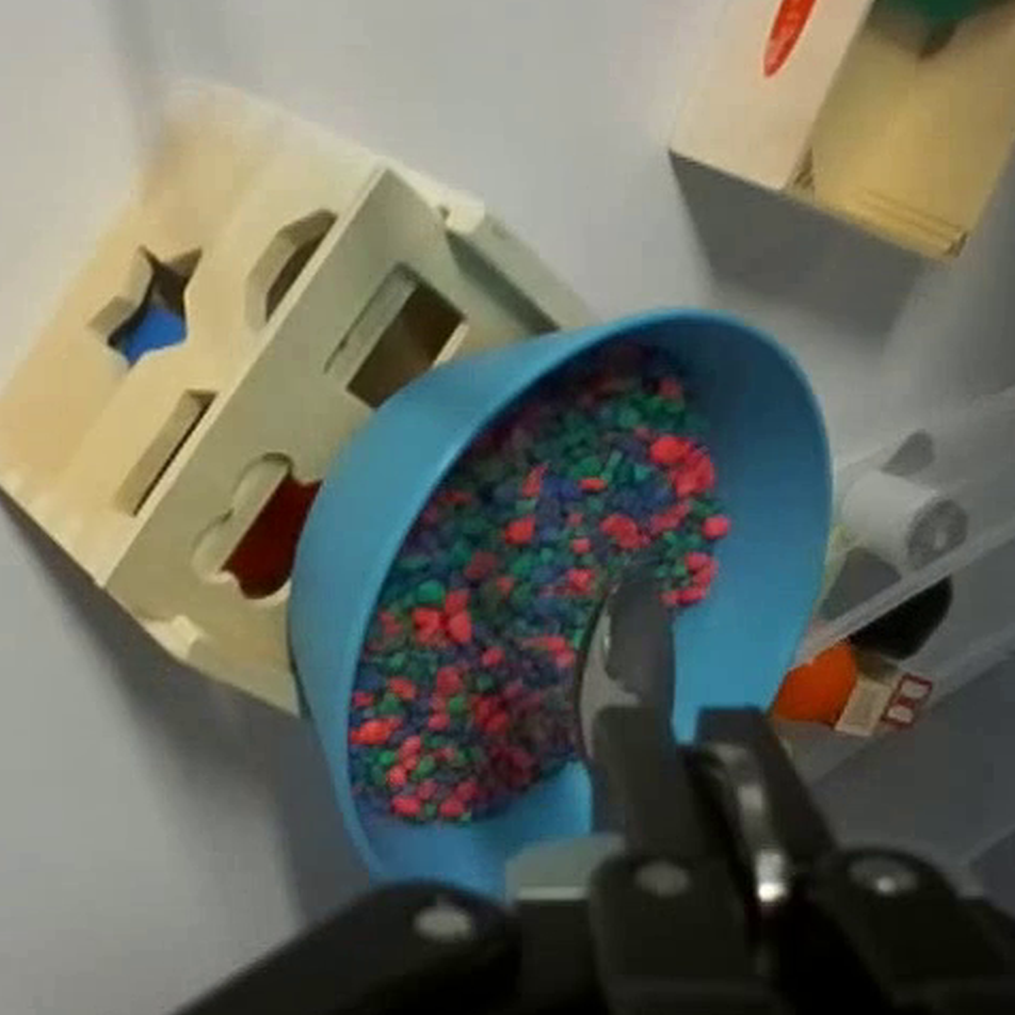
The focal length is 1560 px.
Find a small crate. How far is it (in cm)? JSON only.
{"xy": [207, 278], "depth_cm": 44.7}
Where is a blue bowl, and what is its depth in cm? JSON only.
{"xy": [749, 395], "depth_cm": 42.2}
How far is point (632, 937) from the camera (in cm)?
11.9
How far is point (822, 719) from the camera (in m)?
0.766
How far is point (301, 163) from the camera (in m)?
0.440
